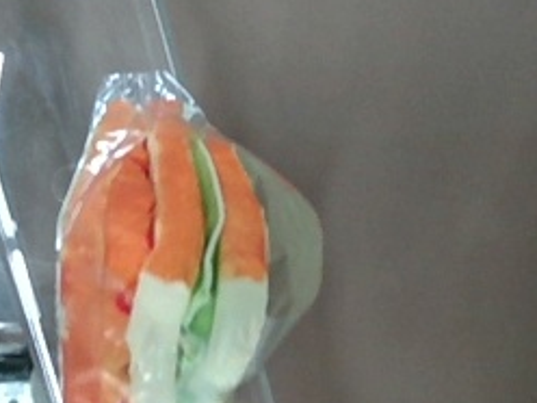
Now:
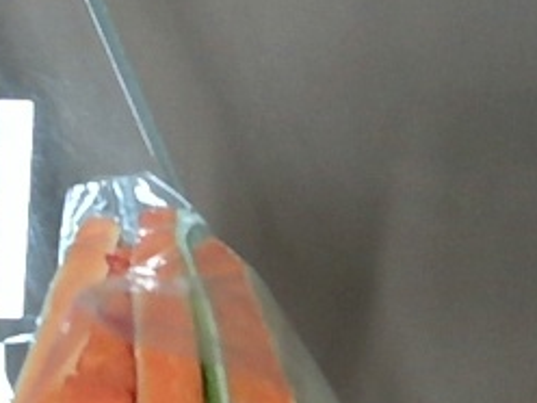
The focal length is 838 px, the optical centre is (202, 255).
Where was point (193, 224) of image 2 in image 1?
[195, 113]
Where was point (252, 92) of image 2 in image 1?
[239, 41]
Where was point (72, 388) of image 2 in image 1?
[116, 186]
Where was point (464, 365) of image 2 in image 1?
[383, 290]
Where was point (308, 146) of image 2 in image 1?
[279, 93]
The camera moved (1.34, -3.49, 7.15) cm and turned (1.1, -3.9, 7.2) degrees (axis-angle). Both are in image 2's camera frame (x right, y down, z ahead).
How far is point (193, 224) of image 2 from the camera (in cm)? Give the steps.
In image 1: (195, 113)
Lens distortion: small
Without the rotation = (195, 113) rotated by (-1.1, 3.9, -7.2) degrees = (235, 128)
Parallax in y = 128 - 224 = -96 px
Pixels from centre = 128 - 255 = -127 px
Depth = (focal length × move down - pixels from centre × move ahead) / parallax = (838 × (-3.49) - (-127) × 7.15) / (-96) = (-2924.62 - (-908.05)) / (-96) = -2016.57 / (-96) = 21.0 cm
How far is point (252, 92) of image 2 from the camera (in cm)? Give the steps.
In image 1: (239, 41)
Lens distortion: small
Without the rotation = (239, 41) rotated by (-1.1, 3.9, -7.2) degrees = (270, 51)
Parallax in y = 51 - 92 = -41 px
Pixels from centre = 51 - 255 = -204 px
Depth = (focal length × move down - pixels from centre × move ahead) / parallax = (838 × (-3.49) - (-204) × 7.15) / (-41) = (-2924.62 - (-1458.6)) / (-41) = -1466.02 / (-41) = 35.8 cm
